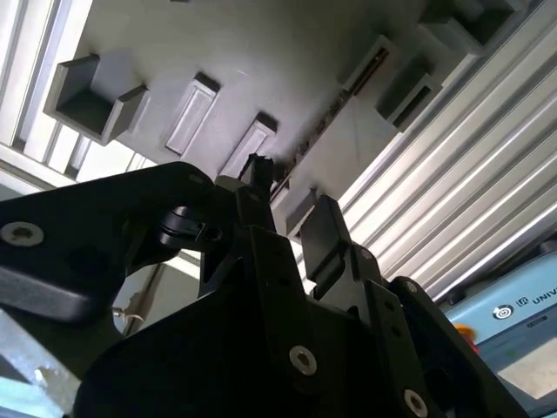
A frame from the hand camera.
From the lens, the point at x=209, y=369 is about 0.062 metres away.
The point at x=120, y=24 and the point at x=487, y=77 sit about 0.240 metres from each other.
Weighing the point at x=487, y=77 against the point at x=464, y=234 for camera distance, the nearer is the point at x=487, y=77.
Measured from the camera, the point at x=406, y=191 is 0.275 metres away.
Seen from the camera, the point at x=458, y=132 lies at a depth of 0.250 metres.
